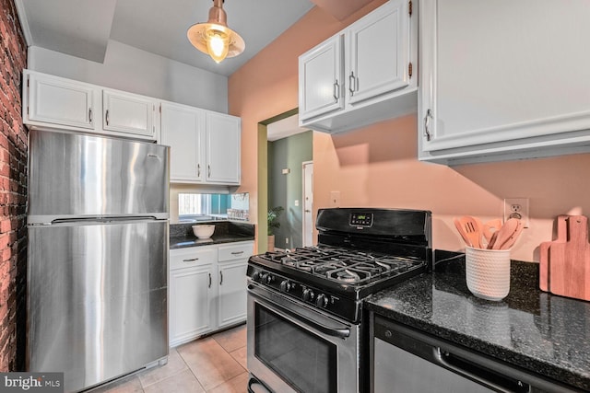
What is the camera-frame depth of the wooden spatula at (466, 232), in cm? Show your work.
Edges: (462, 216), (480, 248)
Actual span parallel to the image plane: about 15.9 cm
Apparent span = sqrt((480 - 462)^2 + (248 - 216)^2) = 37 px
Focal length: about 260 px
Depth = focal length * actual span / apparent span = 260 * 15.9 / 37 = 111.7 cm
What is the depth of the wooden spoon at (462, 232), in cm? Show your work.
Edges: (461, 217), (466, 245)
Actual span parallel to the image plane: about 12.4 cm
Apparent span = sqrt((466 - 461)^2 + (245 - 217)^2) = 28 px
Depth = focal length * actual span / apparent span = 260 * 12.4 / 28 = 115.1 cm
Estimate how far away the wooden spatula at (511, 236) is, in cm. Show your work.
Edges: (517, 219), (502, 250)
Actual span parallel to the image plane: about 13.4 cm
Apparent span = sqrt((517 - 502)^2 + (250 - 219)^2) = 34 px
Depth = focal length * actual span / apparent span = 260 * 13.4 / 34 = 102.5 cm
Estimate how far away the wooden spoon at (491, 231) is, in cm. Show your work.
Edges: (501, 220), (486, 242)
Actual span parallel to the image plane: about 11.4 cm
Apparent span = sqrt((501 - 486)^2 + (242 - 220)^2) = 27 px
Depth = focal length * actual span / apparent span = 260 * 11.4 / 27 = 109.8 cm
